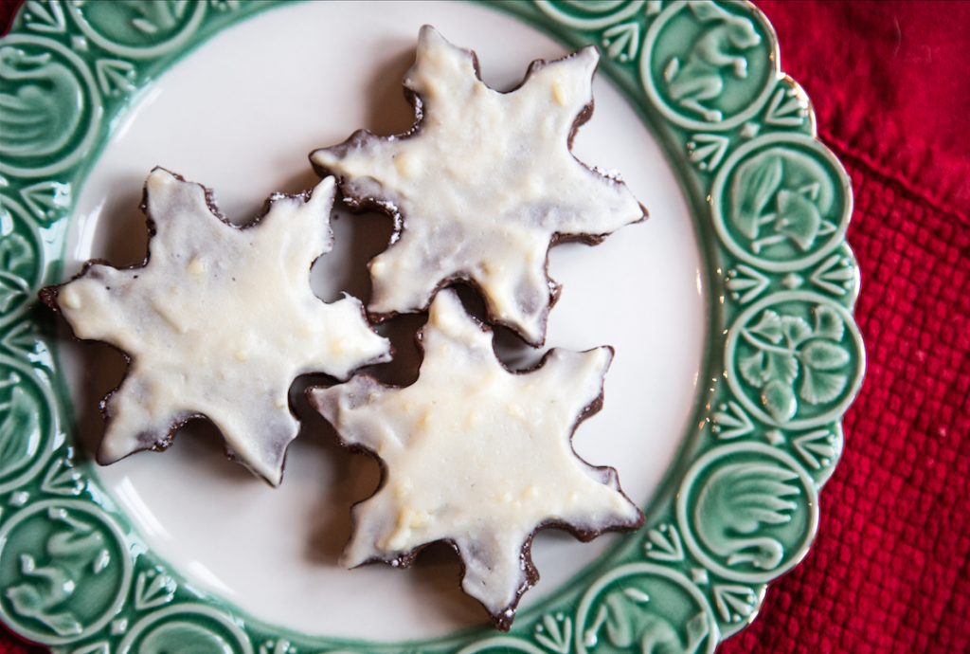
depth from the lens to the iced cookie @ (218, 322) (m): 0.210
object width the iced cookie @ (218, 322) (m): 0.077
